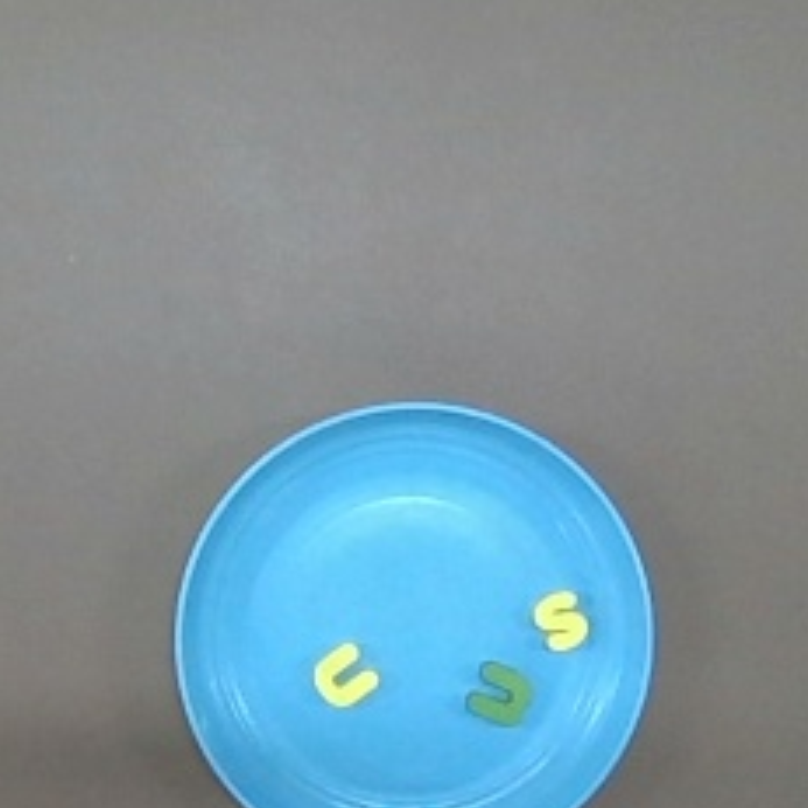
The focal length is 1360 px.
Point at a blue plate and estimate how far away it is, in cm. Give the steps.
Pixel: (414, 610)
Endpoints: (176, 638), (652, 638)
Apparent span = 652 - 176 = 476 px
Actual span ~ 19.6 cm
Depth = focal length * actual span / apparent span = 1360 * 19.6 / 476 = 56.0 cm
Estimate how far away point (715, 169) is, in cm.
56.4
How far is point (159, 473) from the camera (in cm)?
57.8
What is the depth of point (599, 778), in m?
0.56
